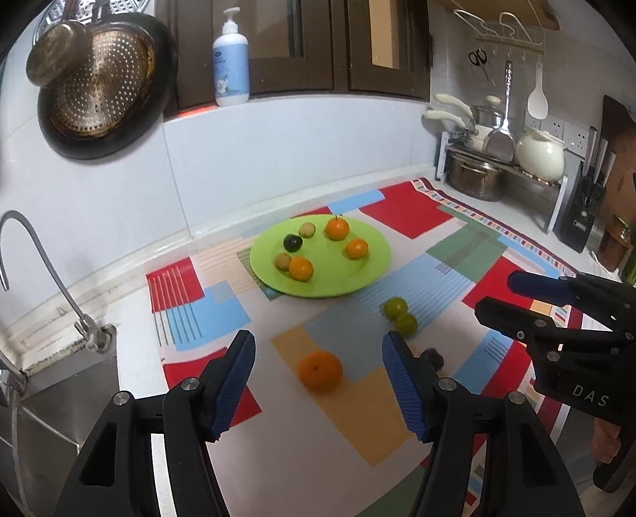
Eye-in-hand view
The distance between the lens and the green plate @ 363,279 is 0.339 metres.
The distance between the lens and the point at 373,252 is 0.391 metres.
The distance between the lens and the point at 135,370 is 0.234 metres.
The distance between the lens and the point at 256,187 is 0.435 metres.
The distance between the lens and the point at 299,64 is 0.408 metres.
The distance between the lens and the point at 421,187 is 0.638 metres.
